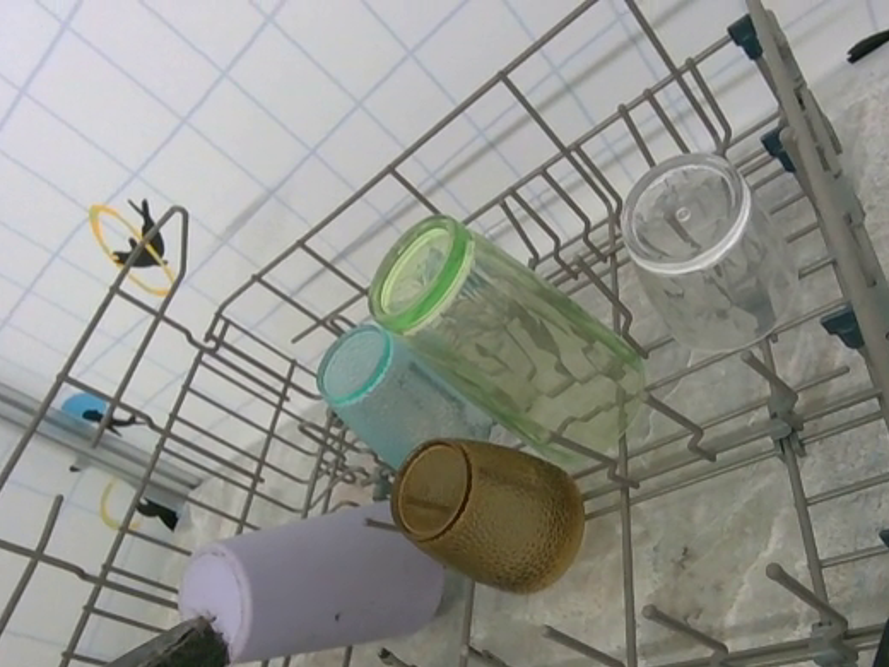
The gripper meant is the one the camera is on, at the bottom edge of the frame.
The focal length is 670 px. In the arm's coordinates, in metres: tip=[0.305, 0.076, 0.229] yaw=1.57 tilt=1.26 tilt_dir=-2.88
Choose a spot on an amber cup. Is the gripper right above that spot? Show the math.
Amber cup: at (493, 510)
Going straight down, the gripper lands: below the picture
Error right in the picture ≈ -0.120 m
Error up in the picture ≈ 0.126 m
Picture right, in the arm's axes = (cos(yaw), sin(yaw)) = (cos(1.57), sin(1.57)) = (0.001, 1.000)
Picture up, in the arm's axes = (-sin(yaw), cos(yaw)) = (-1.000, 0.001)
Move = error right · picture right + error up · picture up = -0.120 · (0.001, 1.000) + 0.126 · (-1.000, 0.001) = (-0.126, -0.120) m
New position = tip + move = (0.305, 0.076) + (-0.126, -0.120) = (0.179, -0.044) m
Distance to move = √((-0.126)² + (-0.120)²) = 0.174 m
Lined up (within 0.02 m)? 0.174 ≥ 0.02, so no
